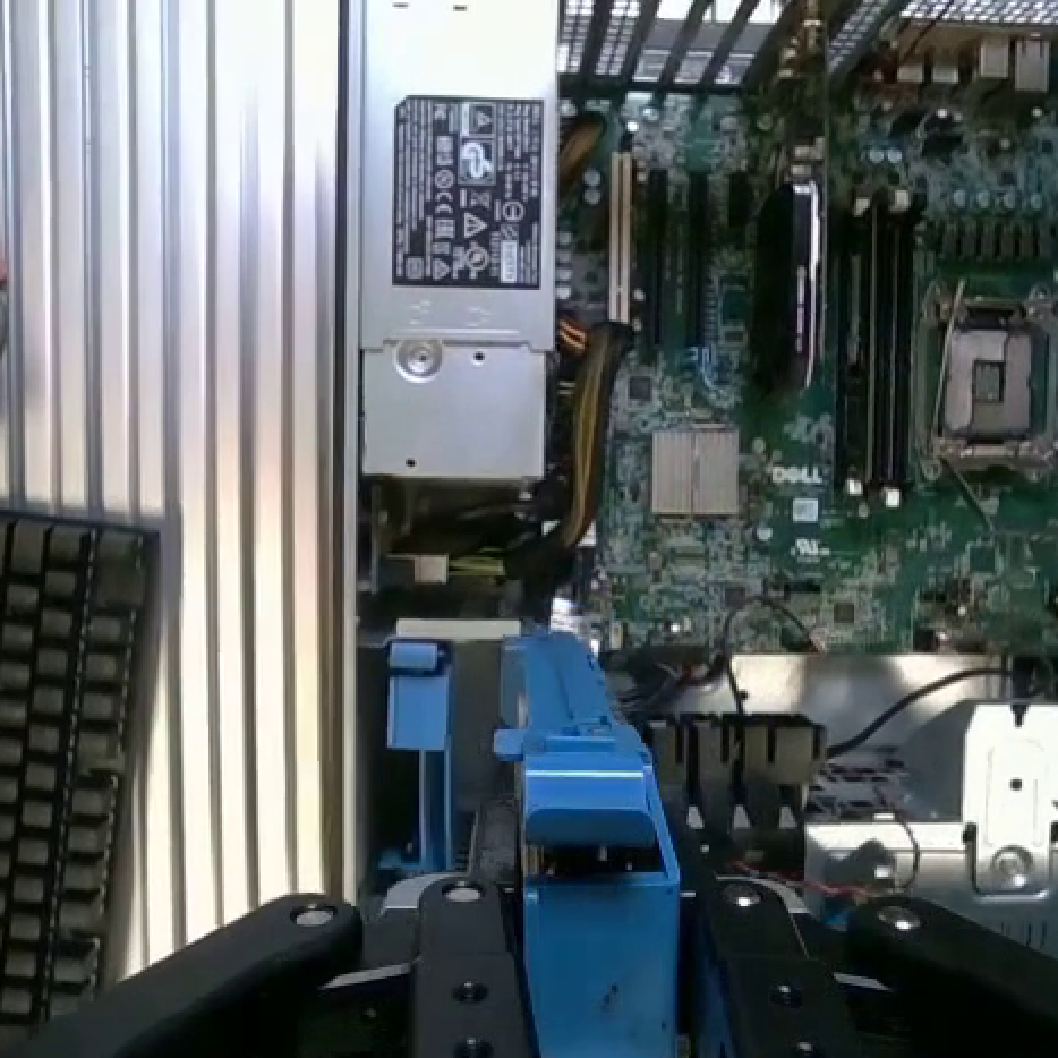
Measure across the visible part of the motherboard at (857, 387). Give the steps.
Actual span ≈ 29.3 cm
Endpoints: (857, 82), (857, 651)
Apparent span = 651 − 82 = 569 px
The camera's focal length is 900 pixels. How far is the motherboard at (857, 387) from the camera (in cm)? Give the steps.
Distance = focal length × actual span / apparent span = 900 × 29.3 / 569 = 46.3 cm
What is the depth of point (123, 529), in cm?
45.1
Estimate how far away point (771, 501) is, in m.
0.46
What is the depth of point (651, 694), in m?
0.46
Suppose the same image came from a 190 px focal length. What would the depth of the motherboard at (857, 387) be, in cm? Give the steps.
Distance = focal length × actual span / apparent span = 190 × 29.3 / 569 = 9.8 cm
